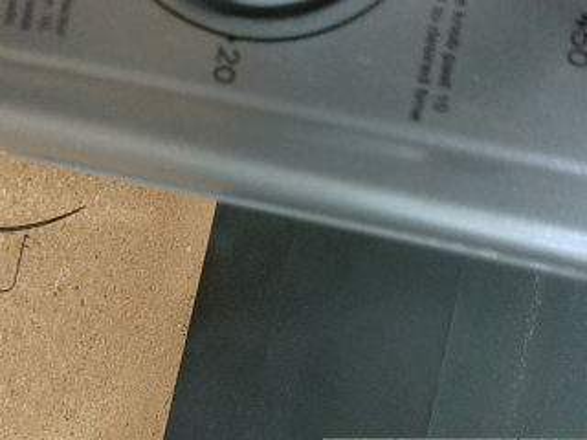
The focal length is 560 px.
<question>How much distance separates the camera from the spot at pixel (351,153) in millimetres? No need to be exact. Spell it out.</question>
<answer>Sixty-seven millimetres</answer>
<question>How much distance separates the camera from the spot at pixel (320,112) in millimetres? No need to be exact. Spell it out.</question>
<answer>Sixty-seven millimetres</answer>
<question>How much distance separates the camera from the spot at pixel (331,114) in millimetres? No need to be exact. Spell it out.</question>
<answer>Sixty-seven millimetres</answer>
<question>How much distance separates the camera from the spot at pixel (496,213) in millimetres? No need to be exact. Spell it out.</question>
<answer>Sixty-six millimetres</answer>
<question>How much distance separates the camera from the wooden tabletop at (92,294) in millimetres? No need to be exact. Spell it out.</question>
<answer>Two hundred eighty-six millimetres</answer>
